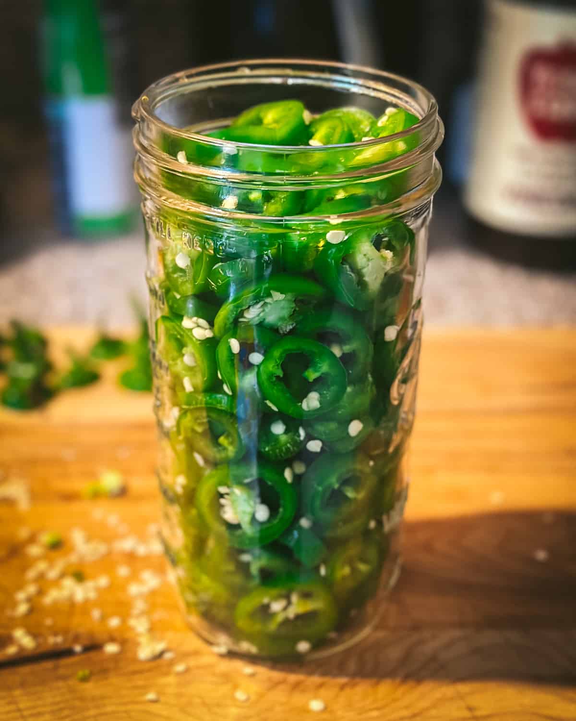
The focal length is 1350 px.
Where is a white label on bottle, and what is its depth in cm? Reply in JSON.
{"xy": [97, 158], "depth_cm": 75.4}
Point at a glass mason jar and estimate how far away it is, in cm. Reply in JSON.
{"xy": [284, 350], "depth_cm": 37.1}
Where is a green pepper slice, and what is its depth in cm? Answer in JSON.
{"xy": [270, 304], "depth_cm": 36.9}
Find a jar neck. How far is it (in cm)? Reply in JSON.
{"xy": [275, 164], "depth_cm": 36.5}
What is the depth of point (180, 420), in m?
0.40
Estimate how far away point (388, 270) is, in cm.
37.9
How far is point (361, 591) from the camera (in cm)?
42.2
